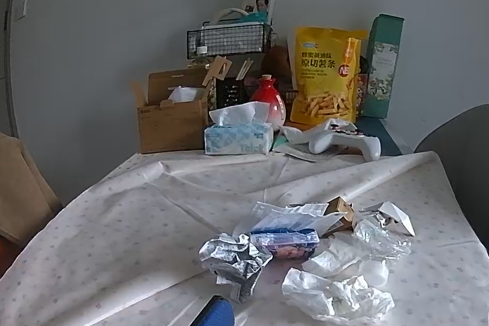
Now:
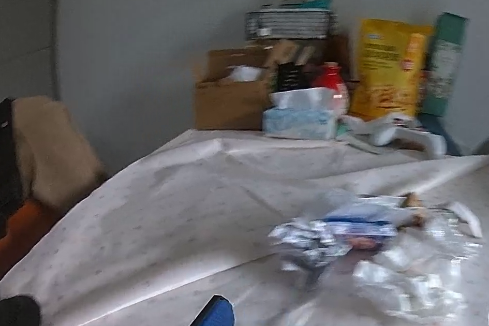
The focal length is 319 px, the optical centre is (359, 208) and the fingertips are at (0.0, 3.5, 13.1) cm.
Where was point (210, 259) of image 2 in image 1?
[154, 279]
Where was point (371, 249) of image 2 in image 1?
[301, 257]
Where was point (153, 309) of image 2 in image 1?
out of view
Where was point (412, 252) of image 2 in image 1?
[341, 257]
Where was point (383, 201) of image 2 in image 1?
[308, 209]
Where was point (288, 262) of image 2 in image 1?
[220, 276]
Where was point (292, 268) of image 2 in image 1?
[224, 282]
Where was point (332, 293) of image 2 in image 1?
[265, 303]
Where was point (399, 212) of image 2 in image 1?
[324, 218]
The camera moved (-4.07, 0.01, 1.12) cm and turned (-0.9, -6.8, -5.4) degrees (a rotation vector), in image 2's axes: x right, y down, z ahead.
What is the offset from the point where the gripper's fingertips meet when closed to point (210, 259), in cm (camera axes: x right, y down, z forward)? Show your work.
Same point in image 1: (154, 279)
Lens distortion: too large to triangulate
Depth by eye ≈ 30.1 cm
Right of the camera ≈ -15.4 cm
Down from the camera ≈ 5.3 cm
Offset = (right, down, depth) − fingertips = (-15.4, 5.3, 30.1) − (0.0, 3.5, 13.1) = (-15.4, 1.8, 17.0) cm
Is that point where the fingertips would close? no
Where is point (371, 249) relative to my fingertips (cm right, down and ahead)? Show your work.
Same point in image 1: (301, 257)
Lens distortion: small
Without the rotation = (301, 257) rotated by (0.9, 6.8, 5.4) degrees = (335, 247)
Shift in x = 335 − 371 = -36 px
Pixels from centre = 335 − 359 = -24 px
Depth = (focal length × move right − pixels from centre × move ahead) ÷ shift = (319 × (-4.07) − (-24) × 1.12) ÷ (-36) = (-1298.33 − (-26.88)) ÷ (-36) = -1271.45 ÷ (-36) = 35.3 cm
Right of the camera = (x − centre x) × depth ÷ focal length = (371 − 359) × 35.3 ÷ 319 = 1.3 cm
Down from the camera = (y − centre y) × depth ÷ focal length = (249 − 208) × 35.3 ÷ 319 = 4.5 cm
Offset = (right, down, depth) − fingertips = (1.3, 4.5, 35.3) − (0.0, 3.5, 13.1) = (1.3, 1.0, 22.2) cm
Is that point where the fingertips would close? no
